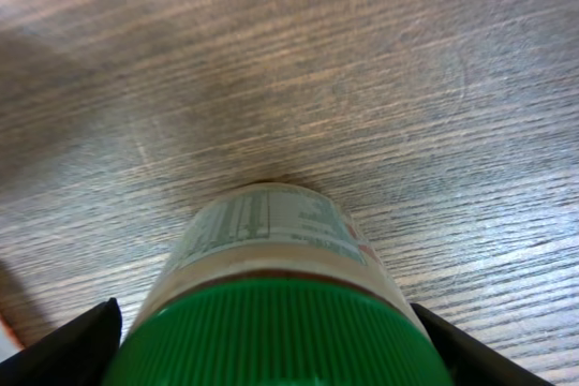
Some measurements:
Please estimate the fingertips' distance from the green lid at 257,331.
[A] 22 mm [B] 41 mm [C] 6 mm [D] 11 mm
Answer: B
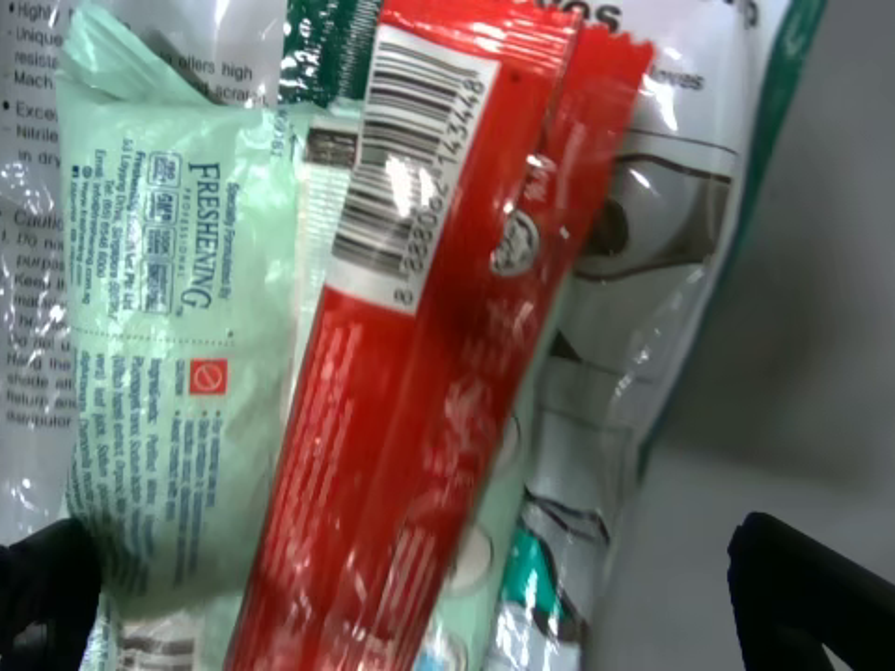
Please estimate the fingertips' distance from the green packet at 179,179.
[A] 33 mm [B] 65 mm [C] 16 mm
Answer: B
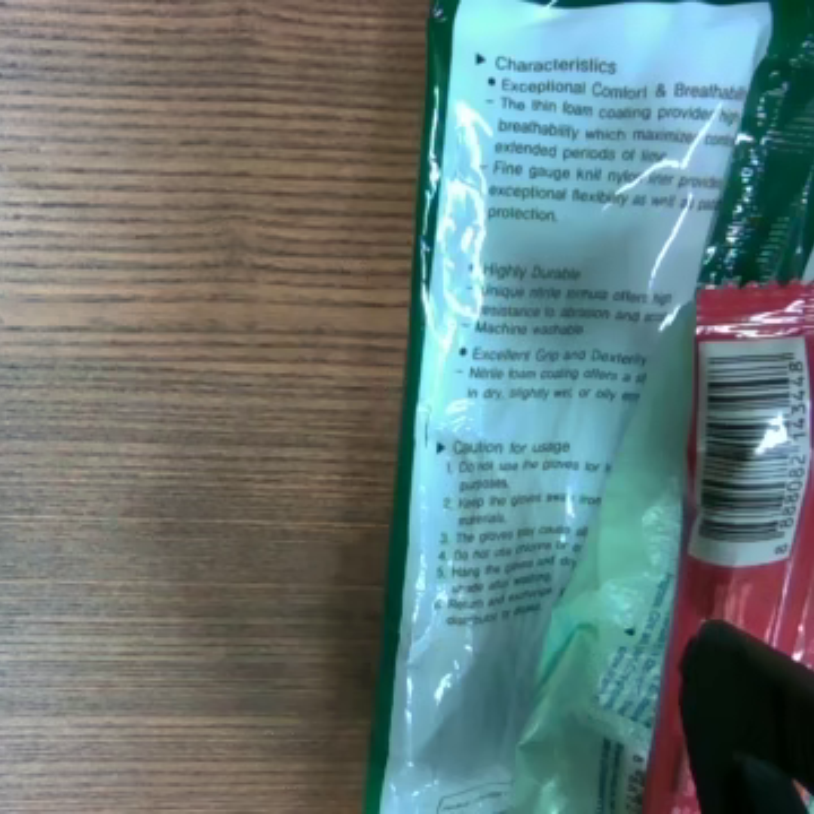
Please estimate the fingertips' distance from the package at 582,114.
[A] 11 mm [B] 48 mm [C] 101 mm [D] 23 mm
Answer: C
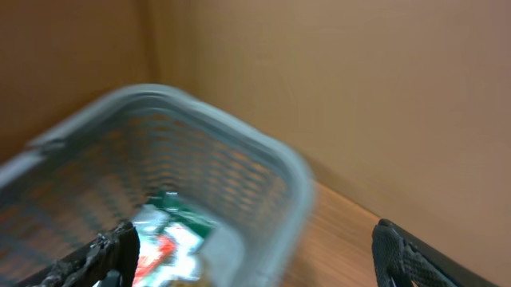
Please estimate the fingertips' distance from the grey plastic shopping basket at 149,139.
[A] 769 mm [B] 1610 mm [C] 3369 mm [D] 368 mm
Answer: D
